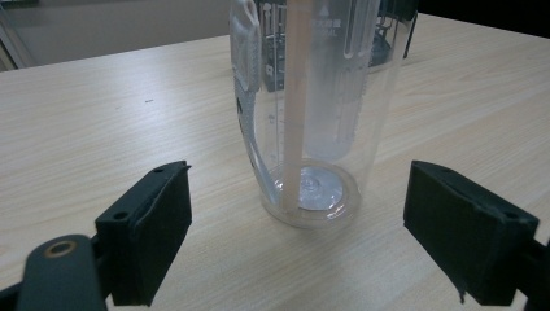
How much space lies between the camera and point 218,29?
165.7 cm

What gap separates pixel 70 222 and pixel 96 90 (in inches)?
9.07

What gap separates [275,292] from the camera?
14.8cm

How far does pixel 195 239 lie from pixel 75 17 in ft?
5.37

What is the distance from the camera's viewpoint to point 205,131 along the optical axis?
28.0cm

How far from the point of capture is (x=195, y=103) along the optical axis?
12.77 inches

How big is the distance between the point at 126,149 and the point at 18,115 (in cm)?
16.2

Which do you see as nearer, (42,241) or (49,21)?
(42,241)

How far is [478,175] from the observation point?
217mm

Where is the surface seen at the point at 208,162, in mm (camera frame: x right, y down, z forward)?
(-57, 7, 243)

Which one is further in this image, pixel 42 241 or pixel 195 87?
pixel 195 87

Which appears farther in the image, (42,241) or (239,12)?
(42,241)

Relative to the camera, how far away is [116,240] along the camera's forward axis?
6.3 centimetres

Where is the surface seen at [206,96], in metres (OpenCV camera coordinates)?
(-0.080, -0.070, 0.337)

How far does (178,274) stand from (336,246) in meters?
0.09

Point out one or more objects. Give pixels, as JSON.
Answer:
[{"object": "jug", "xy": [311, 109]}]

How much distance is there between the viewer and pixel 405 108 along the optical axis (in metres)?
0.30

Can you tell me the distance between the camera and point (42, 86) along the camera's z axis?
373 mm
